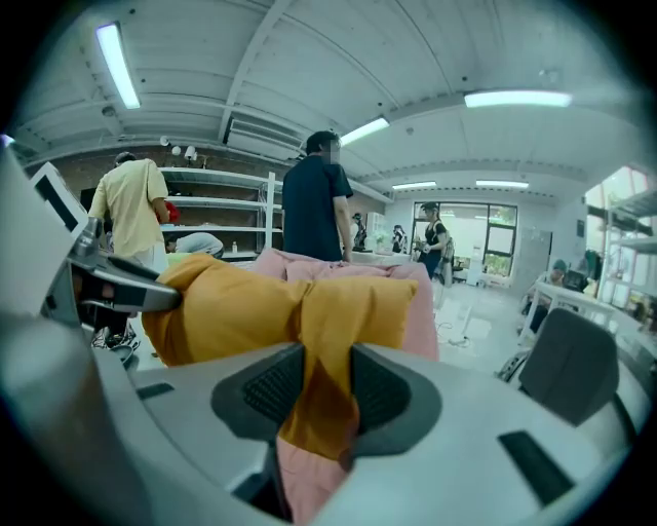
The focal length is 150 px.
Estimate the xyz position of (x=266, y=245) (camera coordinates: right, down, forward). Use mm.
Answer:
(-1103, -345, 2514)

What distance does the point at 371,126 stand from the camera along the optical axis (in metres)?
1.64

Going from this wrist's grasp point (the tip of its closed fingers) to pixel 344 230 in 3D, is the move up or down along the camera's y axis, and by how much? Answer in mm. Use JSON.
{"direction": "up", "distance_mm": 252}

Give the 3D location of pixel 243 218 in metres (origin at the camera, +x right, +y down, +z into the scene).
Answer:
(-1.656, -0.890, 2.653)

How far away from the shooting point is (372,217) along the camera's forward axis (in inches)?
184.44

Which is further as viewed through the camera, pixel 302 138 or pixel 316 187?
pixel 302 138

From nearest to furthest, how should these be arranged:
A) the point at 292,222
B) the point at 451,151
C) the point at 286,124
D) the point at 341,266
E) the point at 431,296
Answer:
the point at 431,296
the point at 341,266
the point at 292,222
the point at 286,124
the point at 451,151

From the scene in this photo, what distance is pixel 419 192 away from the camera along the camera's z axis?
14.280ft

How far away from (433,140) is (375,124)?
142.9cm

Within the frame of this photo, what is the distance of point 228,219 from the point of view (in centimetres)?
246.4

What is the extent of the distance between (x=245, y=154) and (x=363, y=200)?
3548mm

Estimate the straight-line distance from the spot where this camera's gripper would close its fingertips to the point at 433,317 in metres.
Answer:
0.39

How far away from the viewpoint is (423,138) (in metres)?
2.09

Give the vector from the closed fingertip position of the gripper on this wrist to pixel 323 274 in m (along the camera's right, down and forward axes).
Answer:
(-0.019, -0.020, 0.432)

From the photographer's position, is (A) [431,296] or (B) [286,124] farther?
(B) [286,124]

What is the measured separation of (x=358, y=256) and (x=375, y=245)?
596mm

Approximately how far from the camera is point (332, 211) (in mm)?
837

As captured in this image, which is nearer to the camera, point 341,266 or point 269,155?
point 341,266

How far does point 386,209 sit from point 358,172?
1881 mm

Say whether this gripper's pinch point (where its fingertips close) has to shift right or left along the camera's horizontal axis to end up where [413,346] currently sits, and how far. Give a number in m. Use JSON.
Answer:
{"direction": "right", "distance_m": 0.201}

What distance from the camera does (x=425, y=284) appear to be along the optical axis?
1.378ft

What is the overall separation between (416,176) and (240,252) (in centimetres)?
442.6

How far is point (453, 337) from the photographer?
53.29 inches

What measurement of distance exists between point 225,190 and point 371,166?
338.4cm

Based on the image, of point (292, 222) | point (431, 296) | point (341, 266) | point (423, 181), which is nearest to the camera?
point (431, 296)

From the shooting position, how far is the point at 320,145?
2.775ft

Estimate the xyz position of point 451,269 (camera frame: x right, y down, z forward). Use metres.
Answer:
(1.677, 0.059, 1.873)
